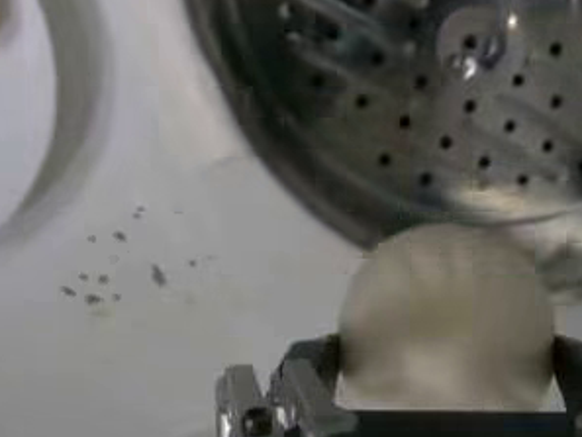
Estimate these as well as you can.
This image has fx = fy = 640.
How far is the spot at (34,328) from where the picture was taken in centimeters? 55.6 cm
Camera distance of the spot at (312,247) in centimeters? 51.3 cm
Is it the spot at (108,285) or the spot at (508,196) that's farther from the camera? the spot at (108,285)
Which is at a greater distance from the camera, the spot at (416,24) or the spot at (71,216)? the spot at (71,216)
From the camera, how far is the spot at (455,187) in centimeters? 33.3 cm
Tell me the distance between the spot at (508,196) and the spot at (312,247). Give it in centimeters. 20.8 cm
